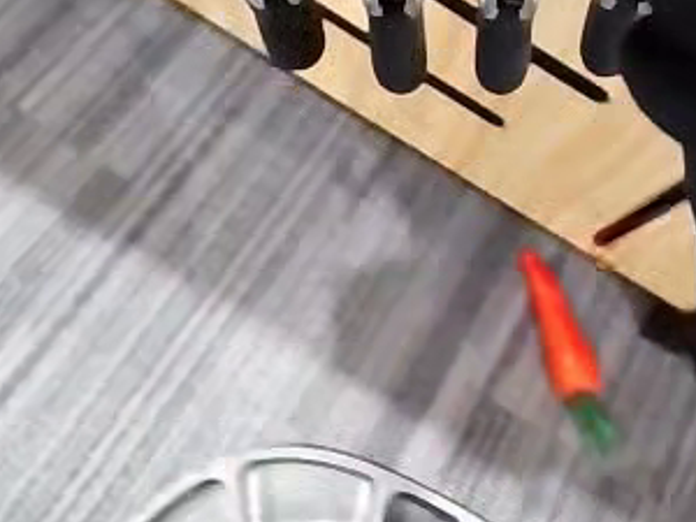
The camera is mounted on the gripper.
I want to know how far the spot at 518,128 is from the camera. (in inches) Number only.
19

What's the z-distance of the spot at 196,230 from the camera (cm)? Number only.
65

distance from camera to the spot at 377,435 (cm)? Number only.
61

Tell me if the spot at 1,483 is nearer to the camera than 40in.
Yes.

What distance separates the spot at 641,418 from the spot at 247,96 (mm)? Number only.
488

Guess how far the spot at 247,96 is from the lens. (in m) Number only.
0.69

